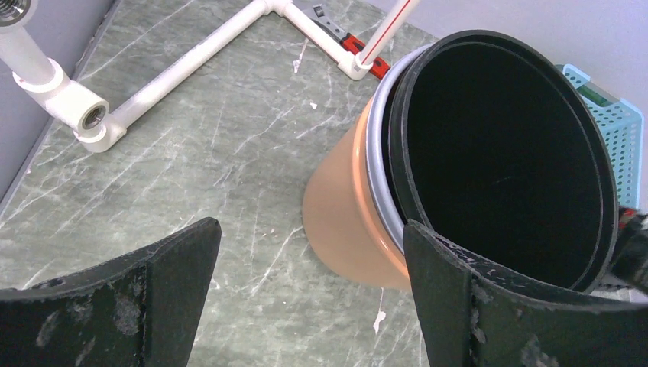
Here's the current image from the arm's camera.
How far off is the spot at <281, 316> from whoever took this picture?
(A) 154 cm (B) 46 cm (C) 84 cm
(B) 46 cm
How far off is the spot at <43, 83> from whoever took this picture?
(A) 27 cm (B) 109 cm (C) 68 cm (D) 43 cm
(A) 27 cm
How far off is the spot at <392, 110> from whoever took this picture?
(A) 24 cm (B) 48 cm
(A) 24 cm
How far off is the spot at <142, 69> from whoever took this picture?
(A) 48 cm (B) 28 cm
(A) 48 cm
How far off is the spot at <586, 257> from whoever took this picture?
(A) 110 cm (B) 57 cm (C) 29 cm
(C) 29 cm
